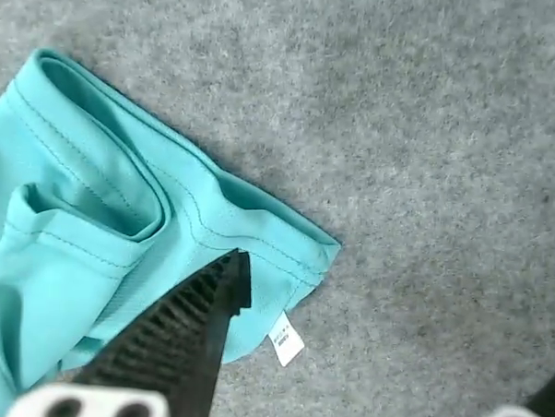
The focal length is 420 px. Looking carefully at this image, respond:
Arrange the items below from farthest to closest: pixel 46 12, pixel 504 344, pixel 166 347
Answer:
pixel 504 344 → pixel 46 12 → pixel 166 347

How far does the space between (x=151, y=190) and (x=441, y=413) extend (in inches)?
6.71

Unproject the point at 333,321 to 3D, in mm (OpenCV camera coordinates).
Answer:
(25, 50, 187)

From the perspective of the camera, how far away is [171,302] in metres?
0.10

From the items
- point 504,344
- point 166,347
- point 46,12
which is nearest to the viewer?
point 166,347

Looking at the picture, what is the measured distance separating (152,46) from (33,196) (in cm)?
6.8

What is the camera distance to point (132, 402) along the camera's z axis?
0.240 ft

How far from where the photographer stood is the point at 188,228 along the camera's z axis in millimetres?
163

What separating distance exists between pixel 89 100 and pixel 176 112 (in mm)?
30

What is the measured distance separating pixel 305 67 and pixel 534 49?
0.08 m

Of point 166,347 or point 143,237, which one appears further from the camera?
point 143,237

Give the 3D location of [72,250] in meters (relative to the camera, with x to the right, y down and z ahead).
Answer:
(-0.075, 0.015, 0.153)

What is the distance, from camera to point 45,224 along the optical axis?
147mm

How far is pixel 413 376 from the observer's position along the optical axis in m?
0.20

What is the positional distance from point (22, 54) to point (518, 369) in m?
0.24

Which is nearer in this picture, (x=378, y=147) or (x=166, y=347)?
(x=166, y=347)

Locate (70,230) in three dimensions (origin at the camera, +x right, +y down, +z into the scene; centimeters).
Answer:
(-7.3, 0.8, 14.9)

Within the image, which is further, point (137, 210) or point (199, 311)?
point (137, 210)

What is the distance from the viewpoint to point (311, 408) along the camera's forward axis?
0.21m

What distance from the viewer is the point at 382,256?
17.4cm

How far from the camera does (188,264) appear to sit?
167mm

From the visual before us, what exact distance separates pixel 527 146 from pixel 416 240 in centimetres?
5.3

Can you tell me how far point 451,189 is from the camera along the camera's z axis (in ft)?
0.54
